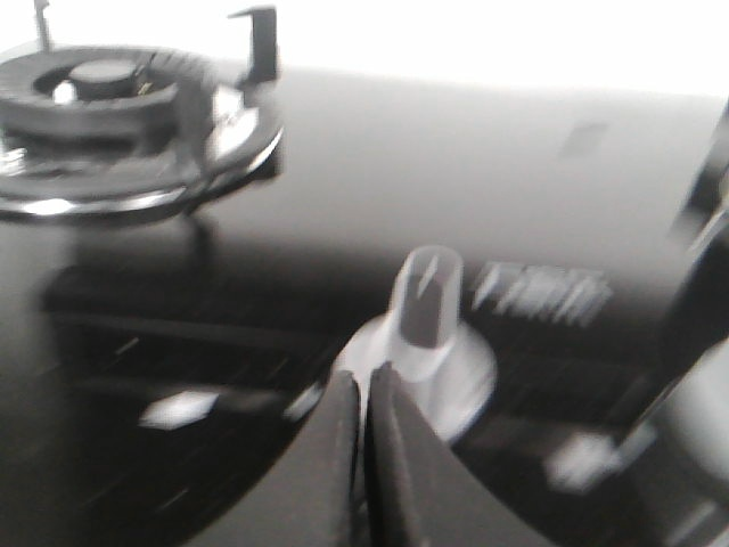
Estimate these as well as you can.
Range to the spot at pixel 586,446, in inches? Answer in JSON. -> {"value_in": 6.2}
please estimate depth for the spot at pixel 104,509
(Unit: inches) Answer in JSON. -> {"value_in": 5.3}
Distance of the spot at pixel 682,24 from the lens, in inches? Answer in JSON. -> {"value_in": 21.2}
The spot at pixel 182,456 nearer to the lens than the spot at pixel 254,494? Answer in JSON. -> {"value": false}
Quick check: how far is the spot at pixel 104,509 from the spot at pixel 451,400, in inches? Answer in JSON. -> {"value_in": 3.8}
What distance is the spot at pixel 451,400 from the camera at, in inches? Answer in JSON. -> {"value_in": 6.6}
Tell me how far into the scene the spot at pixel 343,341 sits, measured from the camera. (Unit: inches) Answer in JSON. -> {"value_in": 7.4}
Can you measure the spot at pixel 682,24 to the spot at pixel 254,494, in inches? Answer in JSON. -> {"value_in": 24.3}
